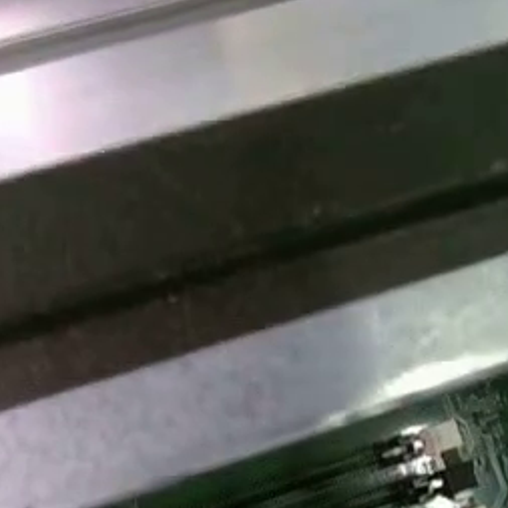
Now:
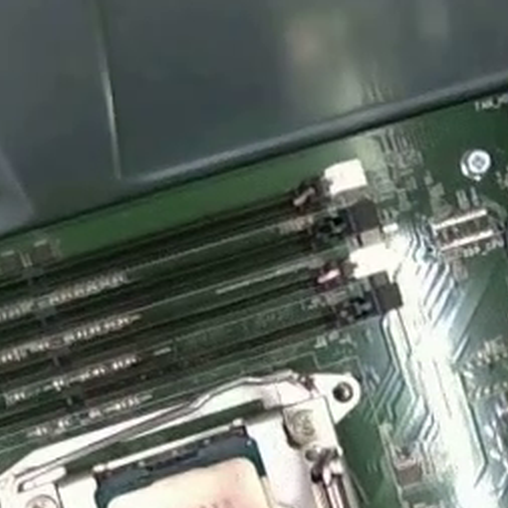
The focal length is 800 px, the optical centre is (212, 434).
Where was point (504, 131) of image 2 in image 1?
out of view
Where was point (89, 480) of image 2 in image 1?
out of view
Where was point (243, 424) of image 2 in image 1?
out of view
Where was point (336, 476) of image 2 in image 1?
out of view
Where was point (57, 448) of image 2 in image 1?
out of view
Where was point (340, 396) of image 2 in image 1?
out of view
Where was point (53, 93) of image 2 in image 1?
hidden
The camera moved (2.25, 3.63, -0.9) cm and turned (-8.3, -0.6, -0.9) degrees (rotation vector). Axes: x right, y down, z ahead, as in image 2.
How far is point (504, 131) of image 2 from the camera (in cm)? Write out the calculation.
In image 1: out of view, so can't triangulate
Depth ≈ 20.8 cm
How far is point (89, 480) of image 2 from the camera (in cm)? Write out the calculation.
In image 1: out of view, so can't triangulate
Depth ≈ 19.8 cm
